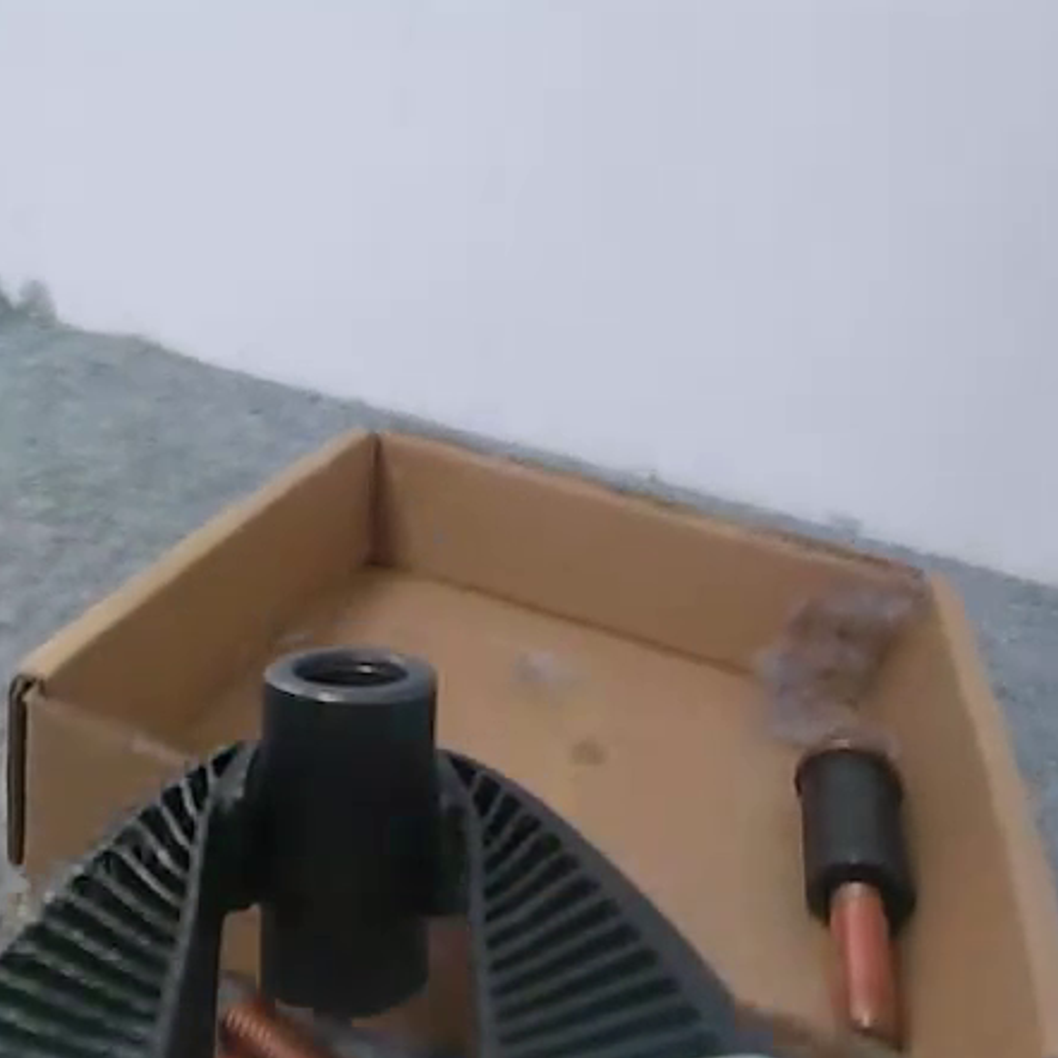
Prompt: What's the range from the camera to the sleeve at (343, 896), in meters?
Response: 0.11

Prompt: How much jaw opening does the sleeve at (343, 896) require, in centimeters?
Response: 2

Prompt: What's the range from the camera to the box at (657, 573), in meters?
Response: 0.31

